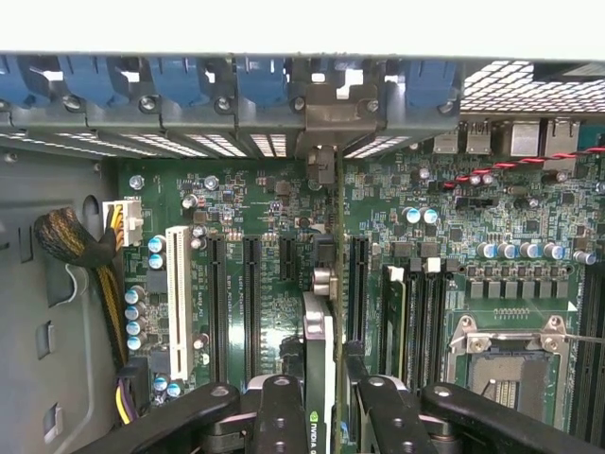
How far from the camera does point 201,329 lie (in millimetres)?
218

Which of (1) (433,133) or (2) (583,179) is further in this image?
(2) (583,179)

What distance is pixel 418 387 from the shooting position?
0.735ft

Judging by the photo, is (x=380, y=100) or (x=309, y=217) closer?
(x=380, y=100)

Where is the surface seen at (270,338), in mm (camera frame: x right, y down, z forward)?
(-18, 63, 221)

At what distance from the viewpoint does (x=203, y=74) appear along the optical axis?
3.62 inches

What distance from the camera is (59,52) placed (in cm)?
6.1

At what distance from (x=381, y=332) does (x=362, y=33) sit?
188mm

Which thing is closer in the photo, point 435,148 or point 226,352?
point 435,148

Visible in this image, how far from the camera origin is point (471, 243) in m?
0.219

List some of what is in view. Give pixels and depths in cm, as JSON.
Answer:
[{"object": "blue retaining clips", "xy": [260, 84], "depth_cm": 9.0}, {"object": "gpu", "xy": [319, 341], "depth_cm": 13.4}, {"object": "motherboard", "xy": [454, 235], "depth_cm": 21.7}]

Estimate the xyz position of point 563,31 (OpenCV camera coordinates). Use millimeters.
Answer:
(44, -34, 62)

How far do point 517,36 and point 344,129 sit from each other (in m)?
0.048

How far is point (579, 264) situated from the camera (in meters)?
0.223

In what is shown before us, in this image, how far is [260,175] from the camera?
0.690 feet

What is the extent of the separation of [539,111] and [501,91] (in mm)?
48

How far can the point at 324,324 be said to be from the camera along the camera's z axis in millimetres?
140

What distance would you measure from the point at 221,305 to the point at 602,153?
0.789 ft
